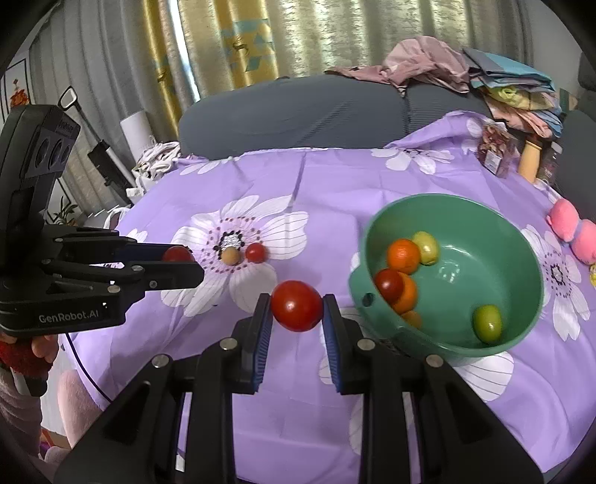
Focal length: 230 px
Measured from the camera, the bright red tomato is 0.10 metres away.
